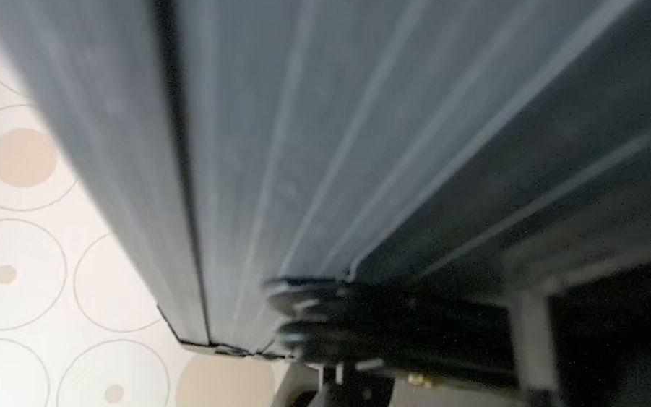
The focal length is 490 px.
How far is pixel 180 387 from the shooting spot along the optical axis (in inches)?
23.36

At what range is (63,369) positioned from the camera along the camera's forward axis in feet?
1.90

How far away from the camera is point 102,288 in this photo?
0.58 m

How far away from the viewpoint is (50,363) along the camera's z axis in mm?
576

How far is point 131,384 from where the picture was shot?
586 millimetres

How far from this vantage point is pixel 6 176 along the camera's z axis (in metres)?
0.57
